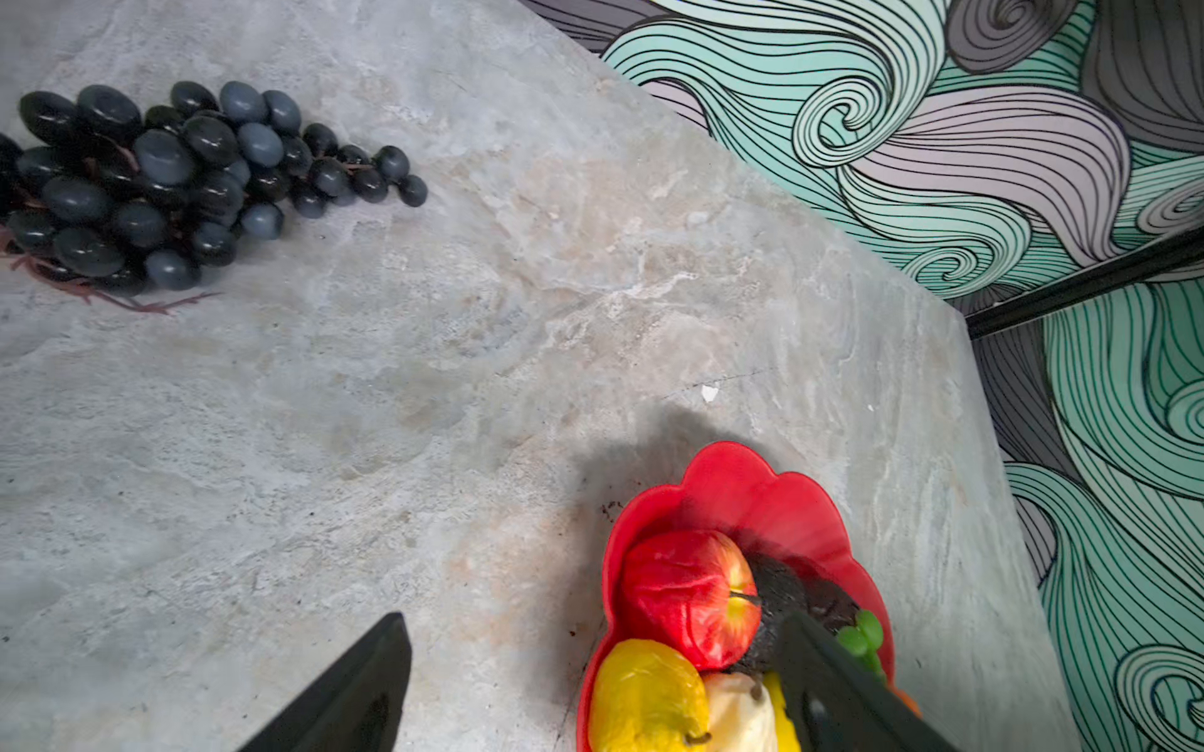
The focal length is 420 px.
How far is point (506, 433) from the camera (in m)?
0.268
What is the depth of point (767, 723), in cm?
19.9
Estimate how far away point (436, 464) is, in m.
0.243
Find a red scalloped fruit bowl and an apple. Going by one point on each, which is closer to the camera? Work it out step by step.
Red scalloped fruit bowl: pixel (775, 512), depth ~ 31.9 cm
Apple: pixel (687, 586), depth ~ 22.0 cm
Comparison: 22.0 < 31.9
Answer: apple
